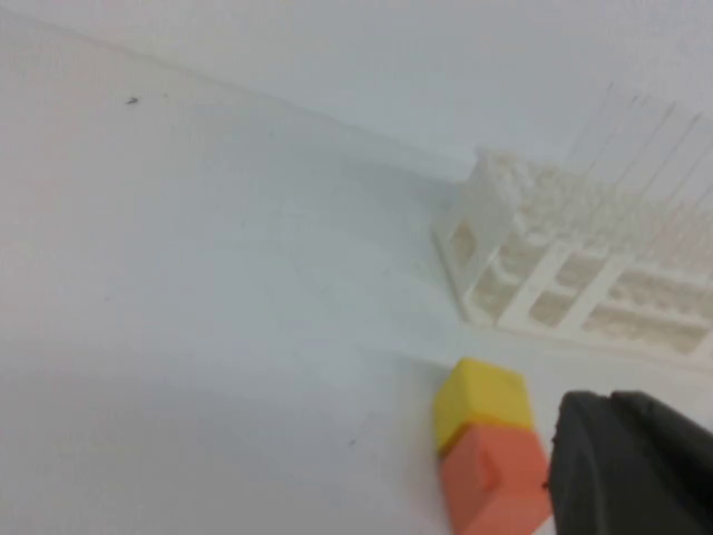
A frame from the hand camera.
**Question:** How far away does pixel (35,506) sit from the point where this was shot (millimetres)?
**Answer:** 246

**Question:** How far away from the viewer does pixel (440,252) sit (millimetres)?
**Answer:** 513

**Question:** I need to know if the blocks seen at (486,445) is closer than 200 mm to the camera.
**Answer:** No.

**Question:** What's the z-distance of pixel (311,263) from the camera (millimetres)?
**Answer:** 446

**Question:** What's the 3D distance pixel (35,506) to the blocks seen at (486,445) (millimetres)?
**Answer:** 182

